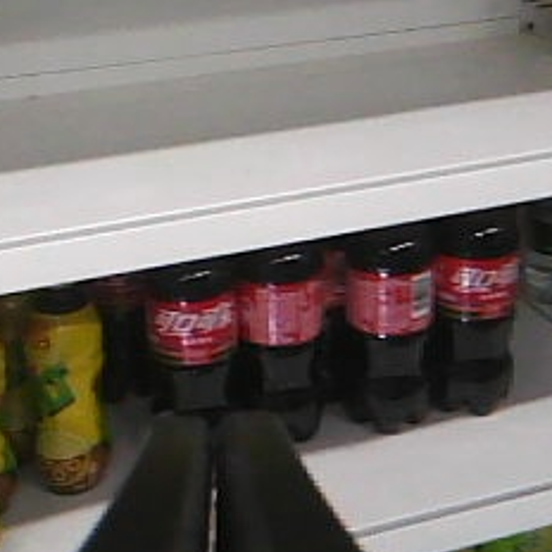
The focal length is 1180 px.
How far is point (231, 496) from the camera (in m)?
0.098
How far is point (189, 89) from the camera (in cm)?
106.9
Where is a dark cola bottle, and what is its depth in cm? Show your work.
Pixel: (474, 267)
Opposite edges: (435, 309), (511, 312)
Size in the image = √((511 − 435)² + (312 − 309)²) = 76 px
Physical size ≈ 6.8 cm
Distance from the camera = focal length × physical size ÷ size in the image = 1180 × 6.8 ÷ 76 = 105.6 cm
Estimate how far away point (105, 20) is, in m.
1.082
